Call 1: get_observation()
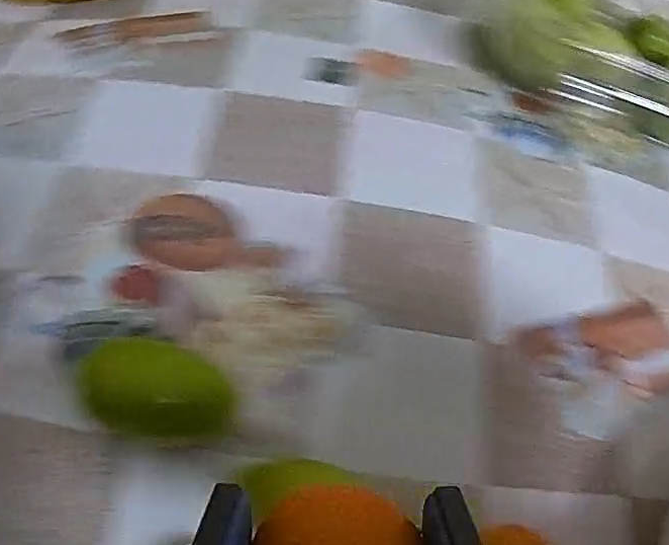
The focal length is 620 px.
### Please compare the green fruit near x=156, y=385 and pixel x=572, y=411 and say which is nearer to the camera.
the green fruit near x=156, y=385

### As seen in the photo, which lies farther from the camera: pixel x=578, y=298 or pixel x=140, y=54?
pixel x=140, y=54

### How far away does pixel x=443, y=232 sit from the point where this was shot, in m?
around 0.285 m

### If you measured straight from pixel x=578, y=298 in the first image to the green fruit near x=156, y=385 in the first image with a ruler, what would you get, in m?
around 0.193 m

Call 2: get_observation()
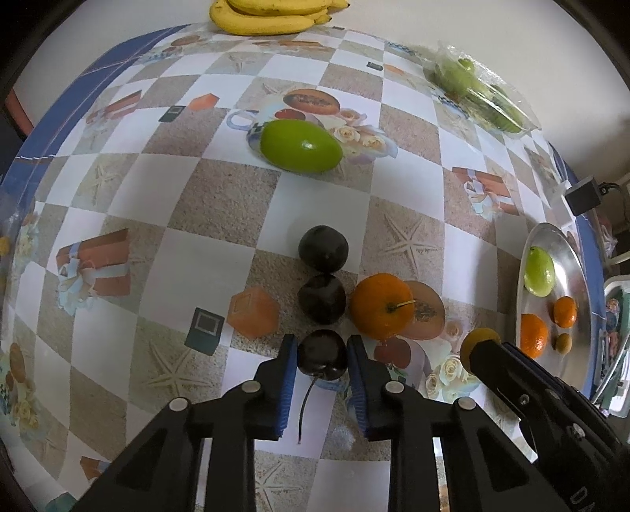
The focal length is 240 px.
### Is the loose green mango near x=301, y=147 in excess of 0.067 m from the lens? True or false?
true

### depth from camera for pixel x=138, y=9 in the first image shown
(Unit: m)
around 0.355 m

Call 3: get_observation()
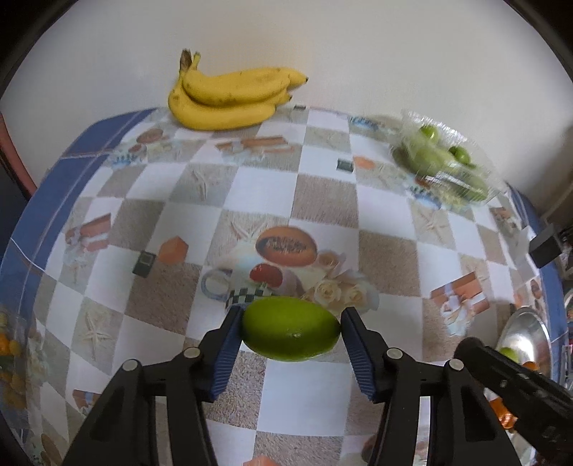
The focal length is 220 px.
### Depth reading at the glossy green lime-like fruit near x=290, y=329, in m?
around 0.104 m

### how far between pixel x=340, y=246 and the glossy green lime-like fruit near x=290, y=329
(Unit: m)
around 0.112 m

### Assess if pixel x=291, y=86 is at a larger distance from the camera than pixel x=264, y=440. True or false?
true

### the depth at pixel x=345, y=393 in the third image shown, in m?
around 0.140 m

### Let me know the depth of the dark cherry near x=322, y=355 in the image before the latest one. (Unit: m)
around 0.119 m

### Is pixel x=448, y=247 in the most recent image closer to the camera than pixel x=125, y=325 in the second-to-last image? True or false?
false

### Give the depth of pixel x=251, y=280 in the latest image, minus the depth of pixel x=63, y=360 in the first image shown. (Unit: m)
-0.048 m

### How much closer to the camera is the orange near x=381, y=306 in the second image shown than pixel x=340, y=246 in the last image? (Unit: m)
0.075 m

